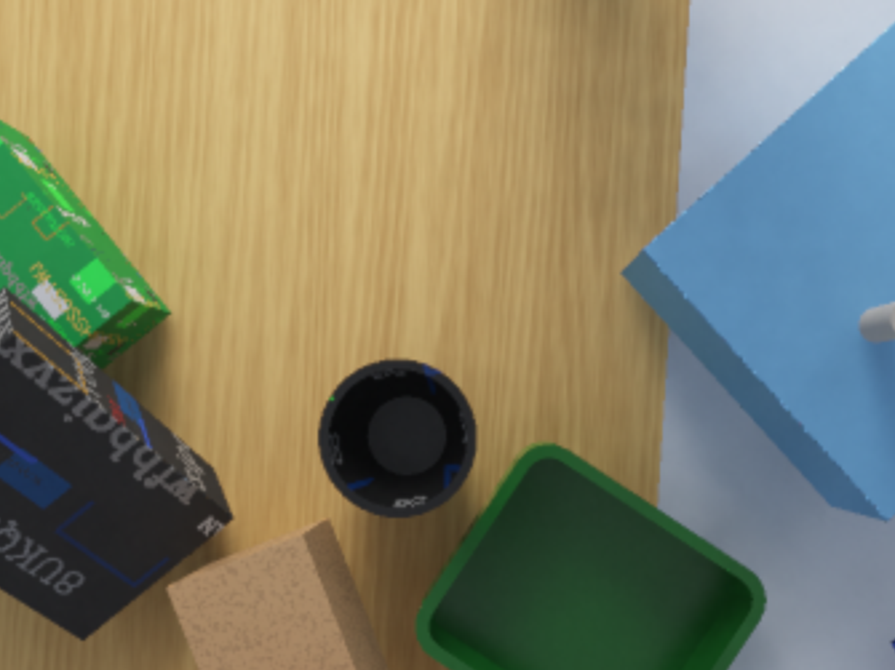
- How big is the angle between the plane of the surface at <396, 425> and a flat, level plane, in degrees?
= 0
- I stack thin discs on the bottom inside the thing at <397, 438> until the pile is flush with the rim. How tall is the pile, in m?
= 0.04
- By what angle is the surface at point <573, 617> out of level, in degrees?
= 0
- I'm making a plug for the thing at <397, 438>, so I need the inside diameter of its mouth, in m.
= 0.05
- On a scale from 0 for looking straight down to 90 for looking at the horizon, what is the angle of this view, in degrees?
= 5
